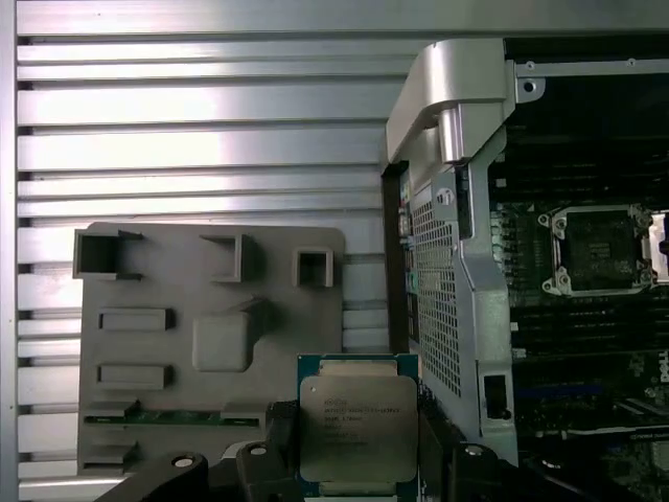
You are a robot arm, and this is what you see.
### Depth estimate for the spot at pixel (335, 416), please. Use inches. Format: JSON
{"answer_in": 5.9}

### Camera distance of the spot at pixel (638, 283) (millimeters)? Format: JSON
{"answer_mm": 343}

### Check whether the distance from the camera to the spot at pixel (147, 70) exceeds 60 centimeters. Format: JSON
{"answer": false}

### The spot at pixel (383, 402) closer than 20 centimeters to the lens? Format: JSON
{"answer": true}

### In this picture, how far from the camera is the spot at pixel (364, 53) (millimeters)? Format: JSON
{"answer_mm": 366}

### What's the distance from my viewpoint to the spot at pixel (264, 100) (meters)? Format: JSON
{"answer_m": 0.362}

